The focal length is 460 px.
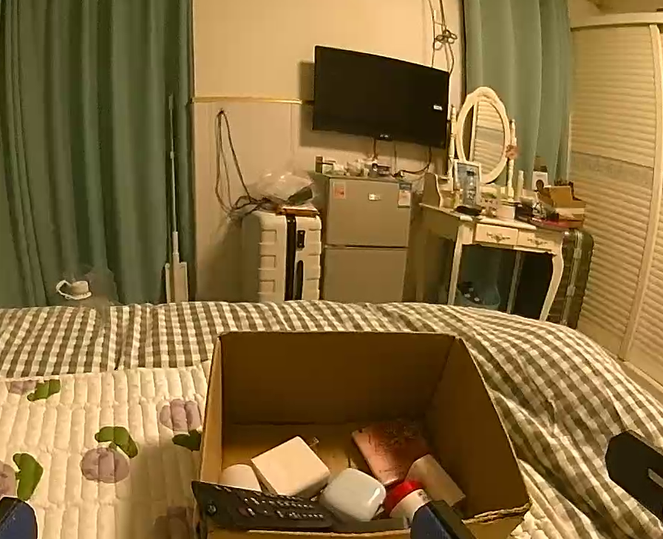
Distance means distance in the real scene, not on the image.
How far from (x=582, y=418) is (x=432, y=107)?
7.037ft

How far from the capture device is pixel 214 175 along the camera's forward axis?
7.007ft

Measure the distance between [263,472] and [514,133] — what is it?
100.09 inches

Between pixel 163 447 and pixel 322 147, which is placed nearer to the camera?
pixel 163 447

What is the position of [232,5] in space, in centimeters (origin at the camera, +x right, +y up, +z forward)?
(-38.9, 133.9, 196.2)

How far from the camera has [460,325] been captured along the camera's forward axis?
2.071ft

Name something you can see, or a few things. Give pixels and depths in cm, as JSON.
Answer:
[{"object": "white charger block", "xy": [290, 464], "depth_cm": 34.7}, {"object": "red-capped white bottle", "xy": [411, 497], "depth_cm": 32.6}, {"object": "pale blue case", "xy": [353, 494], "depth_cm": 33.8}, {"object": "open cardboard box", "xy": [481, 429], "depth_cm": 33.8}, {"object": "black remote", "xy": [267, 509], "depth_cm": 24.4}]

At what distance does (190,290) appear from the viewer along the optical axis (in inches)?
88.79

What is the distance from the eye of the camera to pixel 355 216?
197.6cm

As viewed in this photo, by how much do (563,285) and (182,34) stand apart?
2.33 meters

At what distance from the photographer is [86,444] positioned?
0.35 metres

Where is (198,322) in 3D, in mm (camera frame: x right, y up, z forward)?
(-176, -69, 582)

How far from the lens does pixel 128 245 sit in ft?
6.85

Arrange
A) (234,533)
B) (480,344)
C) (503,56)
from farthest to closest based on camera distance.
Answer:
(503,56)
(480,344)
(234,533)

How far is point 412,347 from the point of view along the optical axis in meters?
0.40

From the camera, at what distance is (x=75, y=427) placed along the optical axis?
1.185ft

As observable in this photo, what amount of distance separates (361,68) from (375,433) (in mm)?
2076

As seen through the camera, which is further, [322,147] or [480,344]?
[322,147]
